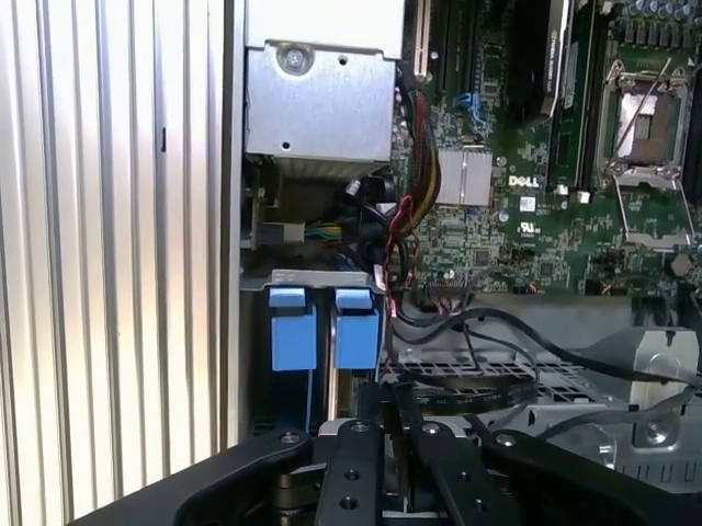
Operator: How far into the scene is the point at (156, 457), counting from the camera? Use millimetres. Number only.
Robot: 357
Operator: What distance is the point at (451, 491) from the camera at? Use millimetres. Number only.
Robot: 79
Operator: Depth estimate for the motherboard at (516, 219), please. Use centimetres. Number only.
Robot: 35.4
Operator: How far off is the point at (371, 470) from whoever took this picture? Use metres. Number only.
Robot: 0.087
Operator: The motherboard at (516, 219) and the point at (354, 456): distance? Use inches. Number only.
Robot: 12.0
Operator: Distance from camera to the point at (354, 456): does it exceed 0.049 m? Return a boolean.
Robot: true
